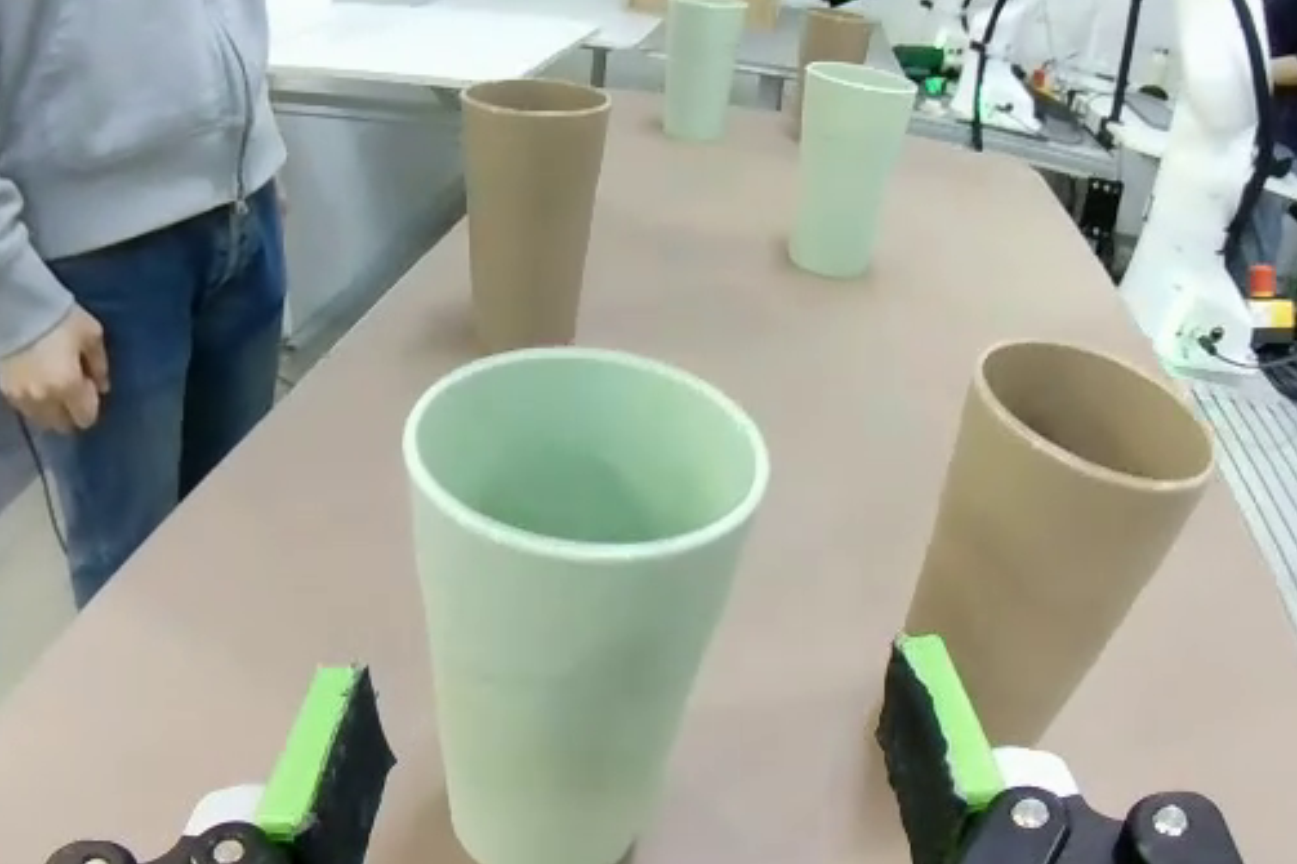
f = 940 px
Would moving the brown cup seen at (834, 32) a bit to the left, as the camera sees it, bring it sideways closer to the mint green cup seen at (589, 483)? Answer in JSON.
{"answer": "yes"}
In a swap of the tan cup seen at (1081, 468) and the mint green cup seen at (589, 483), is the tan cup seen at (1081, 468)'s trip across the image toward the right or left? Answer in JSON.
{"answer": "left"}
Taking image rows numbered from the top, is the row of the brown cup seen at (834, 32) minus the row of the tan cup seen at (1081, 468) positive or negative? Answer in JSON.
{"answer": "negative"}
After a vertical flip (top swapped with bottom), which half of the image would the tan cup seen at (1081, 468) be in, left or right? Answer in JSON.
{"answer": "right"}
